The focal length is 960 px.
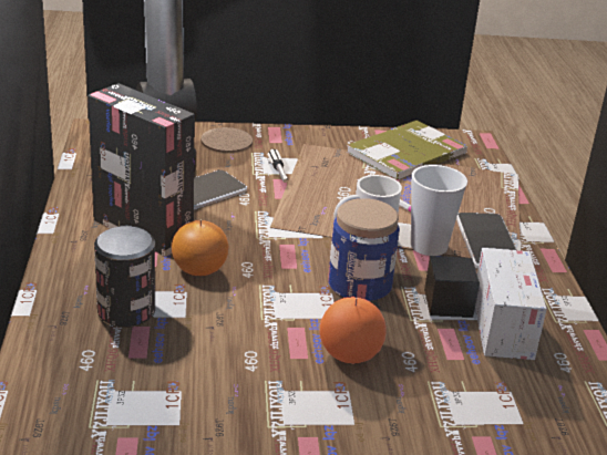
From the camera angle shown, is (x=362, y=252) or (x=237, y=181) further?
(x=237, y=181)

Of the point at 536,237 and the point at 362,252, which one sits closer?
the point at 362,252

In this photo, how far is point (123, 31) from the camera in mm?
1900

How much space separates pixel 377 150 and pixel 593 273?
51.1cm

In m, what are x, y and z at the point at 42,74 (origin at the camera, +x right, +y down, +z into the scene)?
(-0.446, -0.261, 1.626)

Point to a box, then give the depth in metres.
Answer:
[508,304], 1.173 metres

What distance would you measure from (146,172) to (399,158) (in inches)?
19.67

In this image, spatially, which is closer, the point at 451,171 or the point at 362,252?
the point at 362,252

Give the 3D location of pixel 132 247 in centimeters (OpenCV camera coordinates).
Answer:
(-20.9, 2.4, 117.2)

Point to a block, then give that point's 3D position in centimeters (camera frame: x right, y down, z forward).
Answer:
[451,287], at (19.3, 7.8, 125.4)

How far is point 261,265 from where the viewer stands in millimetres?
1355

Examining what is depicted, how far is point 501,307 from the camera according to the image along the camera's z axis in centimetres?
117.4

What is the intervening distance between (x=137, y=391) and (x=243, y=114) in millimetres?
999

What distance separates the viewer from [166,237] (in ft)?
4.397

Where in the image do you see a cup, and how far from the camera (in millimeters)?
(434, 207), 1350 millimeters

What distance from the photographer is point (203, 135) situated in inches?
66.18

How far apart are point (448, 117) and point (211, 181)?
2.343 ft

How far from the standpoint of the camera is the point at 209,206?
148.3 centimetres

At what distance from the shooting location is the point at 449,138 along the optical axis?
67.33 inches

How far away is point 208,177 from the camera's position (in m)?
1.544

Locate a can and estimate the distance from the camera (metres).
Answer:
(125,276), 1.168 metres
